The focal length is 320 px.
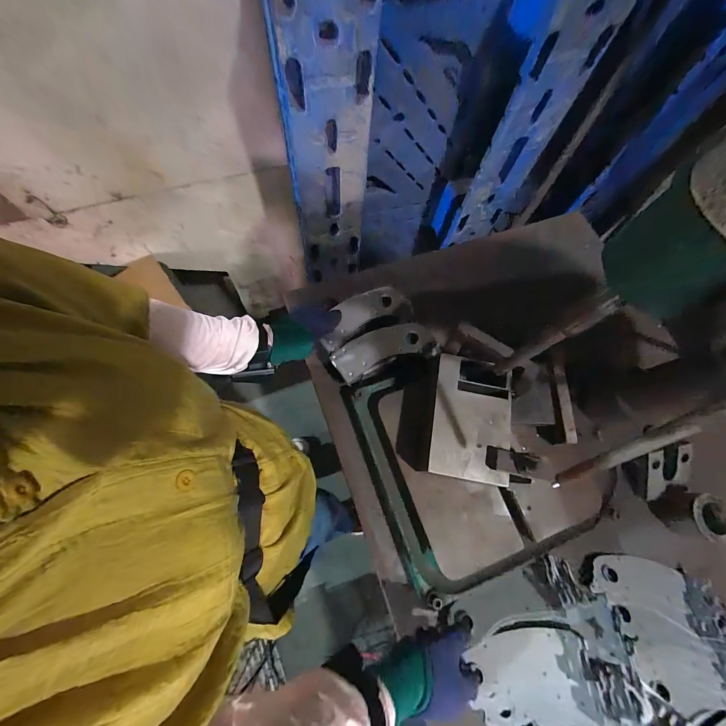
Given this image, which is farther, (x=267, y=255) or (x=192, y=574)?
(x=267, y=255)

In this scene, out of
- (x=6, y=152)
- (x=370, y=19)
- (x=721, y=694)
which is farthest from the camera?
(x=6, y=152)

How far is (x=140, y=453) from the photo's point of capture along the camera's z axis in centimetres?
19.5

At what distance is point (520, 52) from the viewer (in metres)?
0.59

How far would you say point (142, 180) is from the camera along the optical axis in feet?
2.19

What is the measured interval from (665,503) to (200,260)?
1227mm

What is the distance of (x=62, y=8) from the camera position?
0.48 meters

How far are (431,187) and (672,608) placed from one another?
102.7cm

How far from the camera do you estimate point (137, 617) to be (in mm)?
156

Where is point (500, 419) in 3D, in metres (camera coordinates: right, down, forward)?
(0.206, 0.084, 0.471)

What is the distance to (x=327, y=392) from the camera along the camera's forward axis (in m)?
0.62

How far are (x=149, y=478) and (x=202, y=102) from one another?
29.85 inches

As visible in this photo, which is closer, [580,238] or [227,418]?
[227,418]

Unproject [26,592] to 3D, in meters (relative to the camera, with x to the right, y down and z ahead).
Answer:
(-0.145, 0.099, 0.136)

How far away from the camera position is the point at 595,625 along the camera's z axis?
0.47 m

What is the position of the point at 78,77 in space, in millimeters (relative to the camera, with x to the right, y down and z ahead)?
(-475, -478, 527)

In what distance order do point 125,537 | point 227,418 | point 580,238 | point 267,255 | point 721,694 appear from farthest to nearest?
point 267,255 → point 580,238 → point 721,694 → point 227,418 → point 125,537

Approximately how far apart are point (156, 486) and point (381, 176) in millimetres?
861

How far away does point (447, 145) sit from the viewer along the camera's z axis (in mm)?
783

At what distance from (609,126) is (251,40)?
91.8cm

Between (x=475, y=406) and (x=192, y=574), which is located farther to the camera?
(x=475, y=406)

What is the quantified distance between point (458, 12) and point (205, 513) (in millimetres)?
813

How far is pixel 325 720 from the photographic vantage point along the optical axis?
1.040ft
